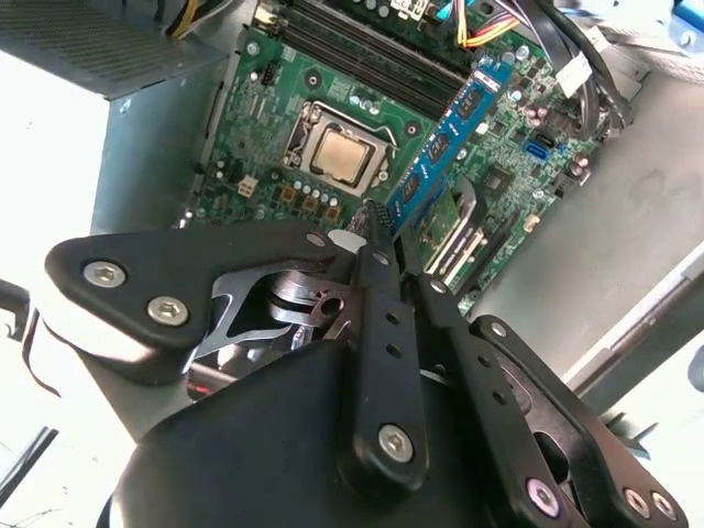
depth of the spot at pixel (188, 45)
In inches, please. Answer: 10.7
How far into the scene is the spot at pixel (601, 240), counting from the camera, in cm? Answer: 26.5
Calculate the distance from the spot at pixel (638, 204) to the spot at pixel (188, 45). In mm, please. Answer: 287
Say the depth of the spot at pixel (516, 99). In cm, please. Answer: 28.5
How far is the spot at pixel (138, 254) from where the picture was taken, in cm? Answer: 8.2
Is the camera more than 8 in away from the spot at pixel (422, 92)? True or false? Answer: True
